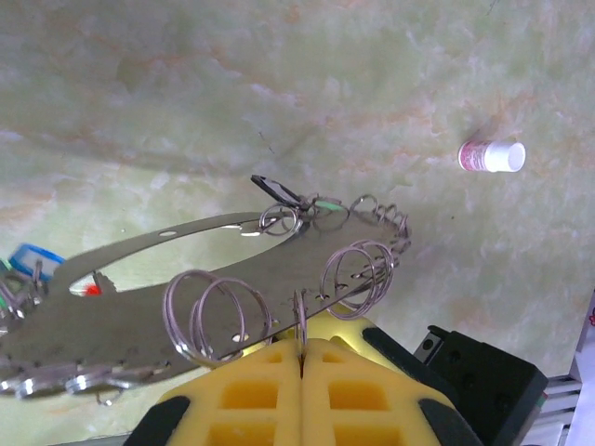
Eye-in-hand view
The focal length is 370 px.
The estimated depth of pixel [514, 162] from the camera is 31.7 centimetres.
The photo places pixel [521, 184] at a depth of 41.1 centimetres.
The range offset of pixel [407, 293] beyond pixel [72, 228] is 14.1 centimetres.
Between pixel [68, 50] and pixel [457, 188], the one that lies farther from the camera is pixel [457, 188].
From the viewpoint of this photo, pixel [125, 93] is 21.7 centimetres away.
Taking depth into account, pixel [407, 293] and pixel [125, 93] are 29.4 centimetres apart.
